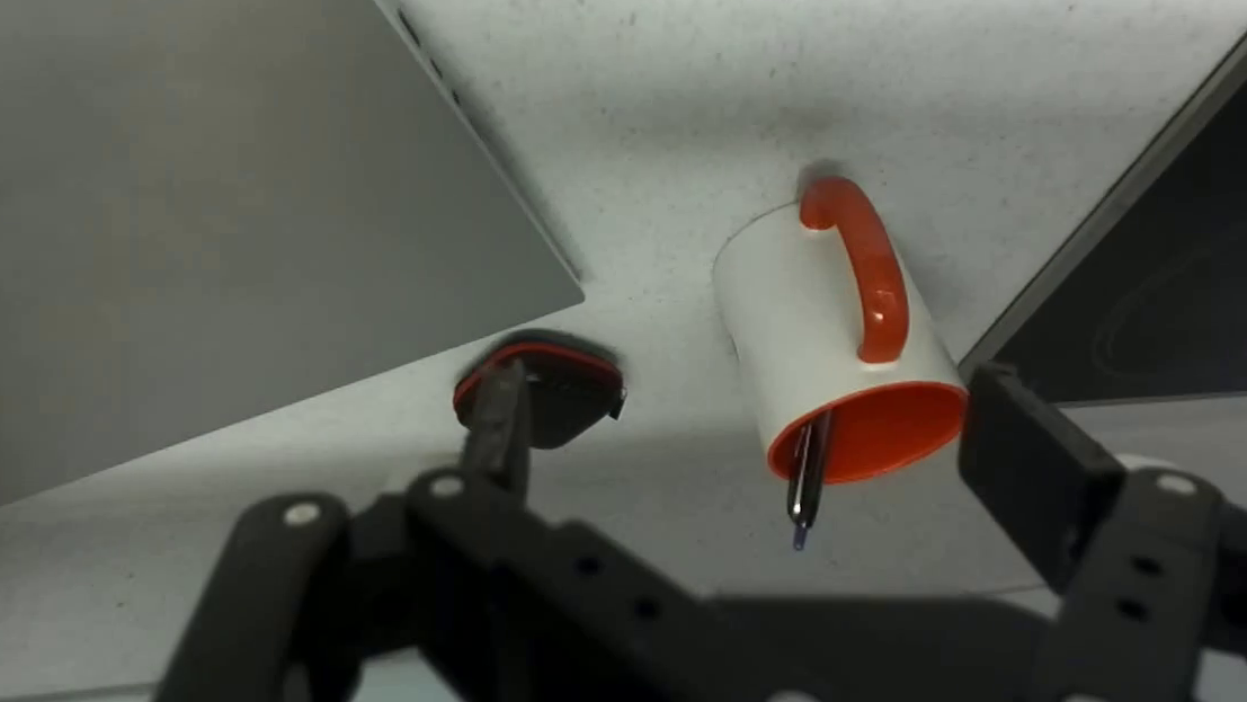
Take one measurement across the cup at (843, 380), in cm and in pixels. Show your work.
Real span ≈ 12.5 cm
Endpoints: (761, 216), (889, 471)
Apparent span = √((889 − 761)² + (471 − 216)²) = 285 px
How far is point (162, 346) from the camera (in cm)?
34.8
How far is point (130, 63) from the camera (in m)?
0.24
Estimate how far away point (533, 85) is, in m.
0.29
